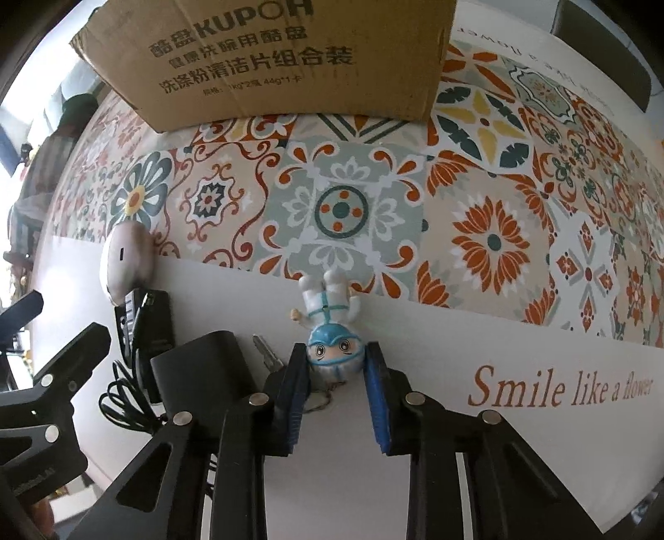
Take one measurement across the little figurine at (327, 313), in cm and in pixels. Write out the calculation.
Real size ≈ 5.0 cm
Opposite edges: (312, 276), (352, 374)
Size in pixels = √((352 - 312)² + (374 - 276)²) = 106 px
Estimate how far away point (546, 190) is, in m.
0.125
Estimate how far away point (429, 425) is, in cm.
6.4
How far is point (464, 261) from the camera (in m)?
0.127
